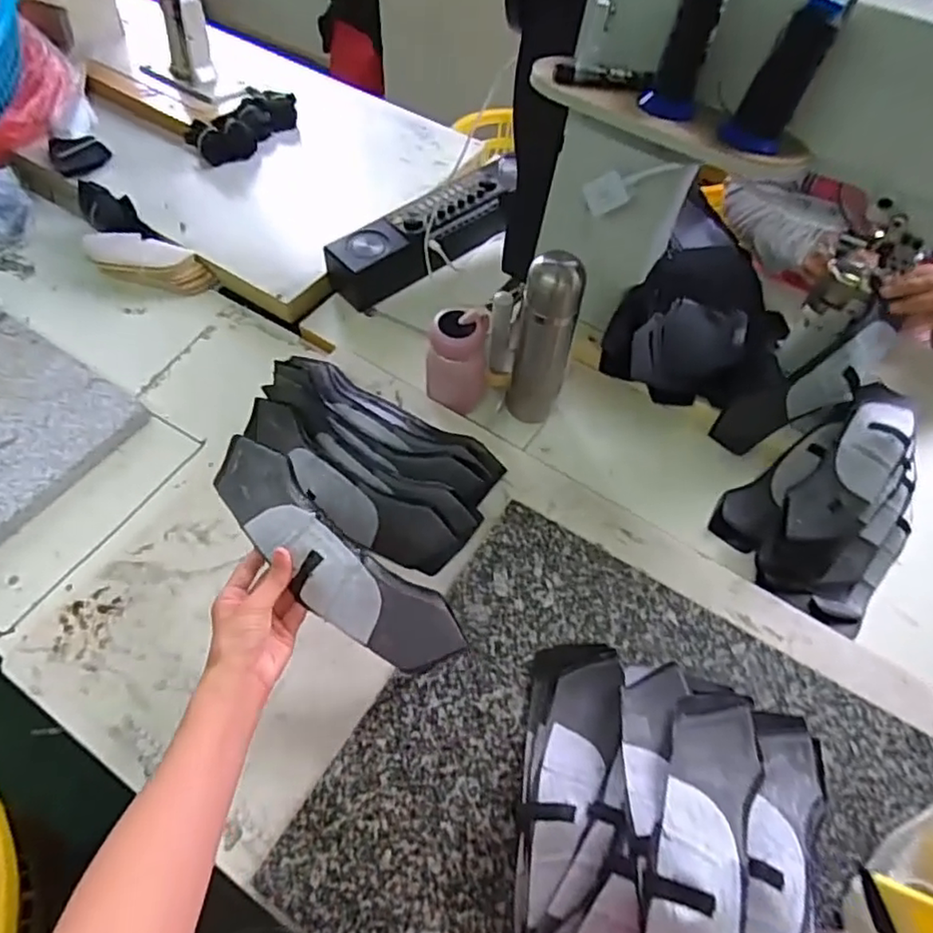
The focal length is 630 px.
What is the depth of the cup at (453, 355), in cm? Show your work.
Endpoints: (460, 309), (456, 413)
Physical span ~ 13.3 cm
Apparent span = sqrt((460 - 456)**2 + (413 - 309)**2) = 104 px
Depth = focal length * physical span / apparent span = 630 * 13.3 / 104 = 80.6 cm
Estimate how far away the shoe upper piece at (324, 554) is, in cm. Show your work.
Endpoints: (229, 445), (460, 652)
Physical span ~ 29.0 cm
Apparent span = sqrt((460 - 229)**2 + (652 - 445)**2) = 310 px
Depth = focal length * physical span / apparent span = 630 * 29.0 / 310 = 58.9 cm
